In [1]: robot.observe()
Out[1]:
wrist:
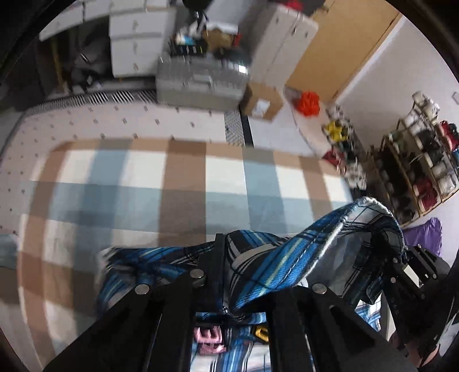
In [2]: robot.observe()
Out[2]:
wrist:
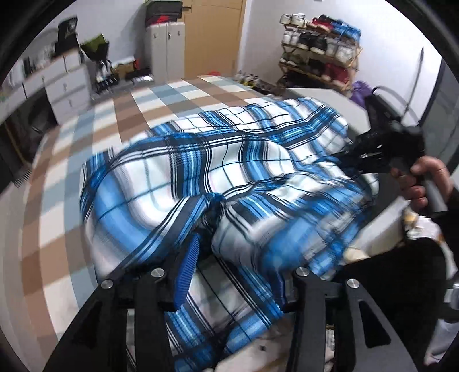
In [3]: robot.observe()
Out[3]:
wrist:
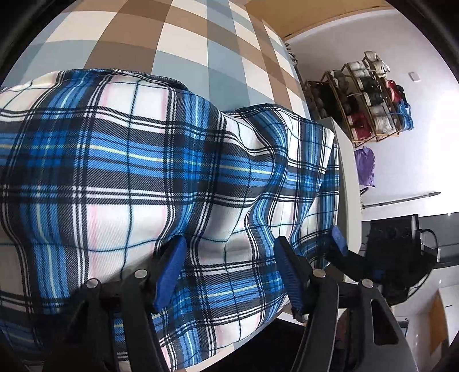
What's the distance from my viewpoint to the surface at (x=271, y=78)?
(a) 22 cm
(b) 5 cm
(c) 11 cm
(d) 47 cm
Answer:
a
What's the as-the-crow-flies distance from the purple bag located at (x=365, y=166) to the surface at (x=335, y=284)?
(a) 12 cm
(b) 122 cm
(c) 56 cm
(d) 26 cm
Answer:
b
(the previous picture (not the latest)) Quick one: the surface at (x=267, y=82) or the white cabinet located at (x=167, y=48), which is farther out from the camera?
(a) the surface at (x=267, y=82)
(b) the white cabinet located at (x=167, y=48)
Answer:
a
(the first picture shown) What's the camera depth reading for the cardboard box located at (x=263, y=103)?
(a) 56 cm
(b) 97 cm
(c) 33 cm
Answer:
b
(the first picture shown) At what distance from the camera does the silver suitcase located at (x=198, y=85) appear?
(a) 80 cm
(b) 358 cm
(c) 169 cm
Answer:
a
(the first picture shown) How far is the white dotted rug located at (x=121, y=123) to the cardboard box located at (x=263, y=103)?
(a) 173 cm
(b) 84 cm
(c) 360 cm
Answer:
b
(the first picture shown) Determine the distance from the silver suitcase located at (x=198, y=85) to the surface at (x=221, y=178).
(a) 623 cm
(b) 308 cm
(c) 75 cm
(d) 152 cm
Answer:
c
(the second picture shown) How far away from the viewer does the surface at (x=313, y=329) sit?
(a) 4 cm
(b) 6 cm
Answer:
a
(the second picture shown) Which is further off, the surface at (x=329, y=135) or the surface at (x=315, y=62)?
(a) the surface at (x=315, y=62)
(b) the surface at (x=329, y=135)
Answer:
a
